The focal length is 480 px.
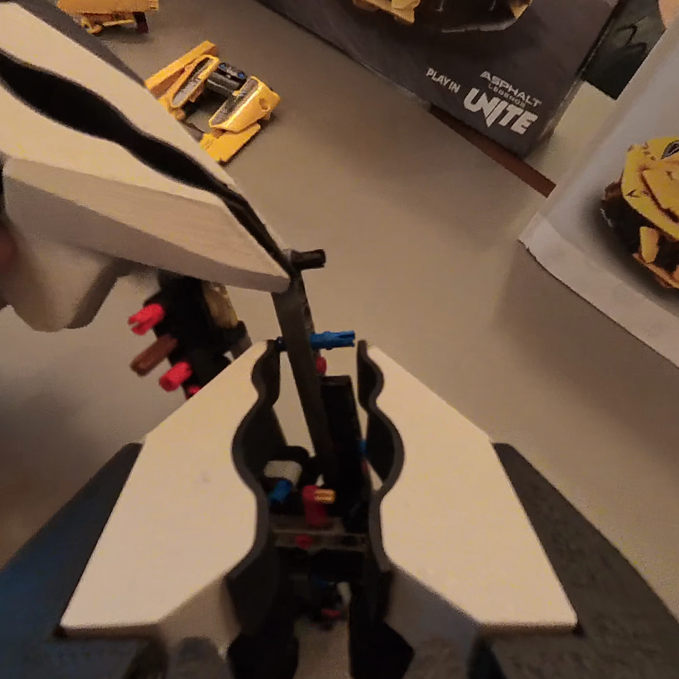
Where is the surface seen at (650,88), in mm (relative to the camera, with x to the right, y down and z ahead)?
(158, -125, 267)

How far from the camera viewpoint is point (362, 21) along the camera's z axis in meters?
0.418

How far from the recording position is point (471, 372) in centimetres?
28.4

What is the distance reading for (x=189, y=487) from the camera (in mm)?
81

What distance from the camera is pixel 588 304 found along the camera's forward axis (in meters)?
0.333

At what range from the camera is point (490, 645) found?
2.26 inches

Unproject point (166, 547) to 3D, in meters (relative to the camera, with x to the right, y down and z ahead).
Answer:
(-0.027, 0.033, 0.069)

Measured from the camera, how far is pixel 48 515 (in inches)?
7.80

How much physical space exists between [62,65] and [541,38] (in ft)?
1.082

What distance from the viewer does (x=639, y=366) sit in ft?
1.019

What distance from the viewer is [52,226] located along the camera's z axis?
0.348 feet

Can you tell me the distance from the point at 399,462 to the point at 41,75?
128 millimetres

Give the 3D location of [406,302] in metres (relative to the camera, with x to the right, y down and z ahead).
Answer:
(0.042, -0.020, 0.305)

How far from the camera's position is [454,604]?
61mm

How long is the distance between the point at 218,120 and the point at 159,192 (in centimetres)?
26.5
